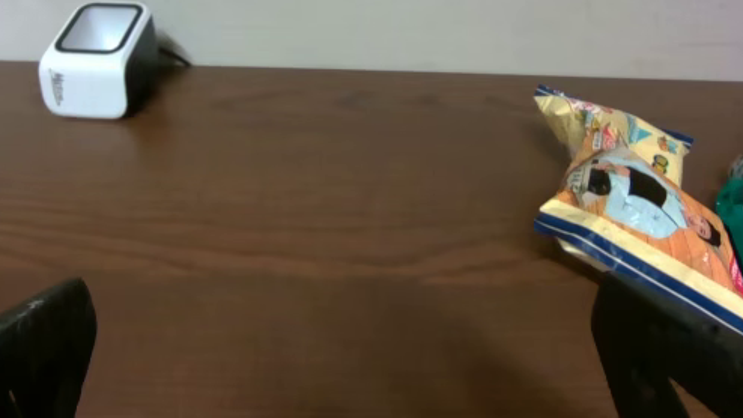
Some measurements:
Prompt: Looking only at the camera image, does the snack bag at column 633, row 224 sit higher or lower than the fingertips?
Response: higher

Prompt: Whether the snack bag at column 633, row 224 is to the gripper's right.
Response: yep

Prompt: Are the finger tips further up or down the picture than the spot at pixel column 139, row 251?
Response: down

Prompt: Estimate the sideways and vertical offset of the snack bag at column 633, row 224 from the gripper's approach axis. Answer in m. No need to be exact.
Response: 0.17 metres to the right; 0.09 metres down

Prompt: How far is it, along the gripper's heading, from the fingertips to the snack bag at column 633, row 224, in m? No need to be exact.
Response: around 0.16 metres

